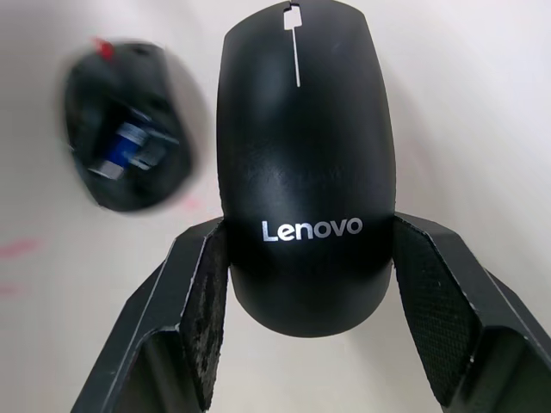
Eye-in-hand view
the spot at x=150, y=292 depth value ... 6 centimetres
the spot at x=150, y=292 to the spot at x=386, y=155 straight line ... 7 centimetres
the spot at x=386, y=155 z distance from camera ... 9 centimetres
the spot at x=230, y=139 vs the spot at x=96, y=111 nearer ... The spot at x=230, y=139
sensor-to-spot at x=327, y=19 distance ... 10 centimetres
foreground pick, the spot at x=275, y=299 vs the spot at x=474, y=283 ... The spot at x=474, y=283
direct distance the spot at x=275, y=299–the spot at x=230, y=139 ... 5 centimetres
